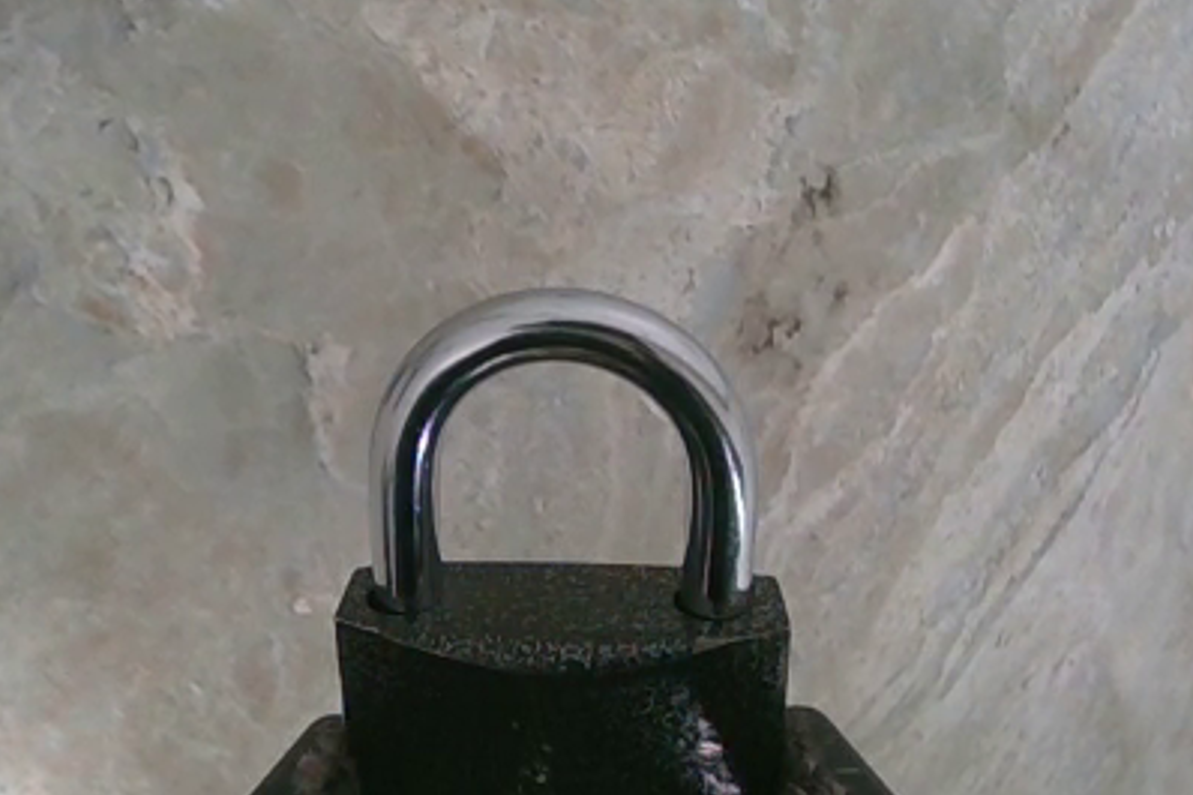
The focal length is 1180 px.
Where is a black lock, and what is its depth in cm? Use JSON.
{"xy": [565, 727], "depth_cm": 8.6}
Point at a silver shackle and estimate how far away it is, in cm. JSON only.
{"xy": [580, 325], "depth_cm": 8.9}
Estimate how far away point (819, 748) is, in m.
0.084
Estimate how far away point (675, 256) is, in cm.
24.4
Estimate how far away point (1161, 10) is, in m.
0.330
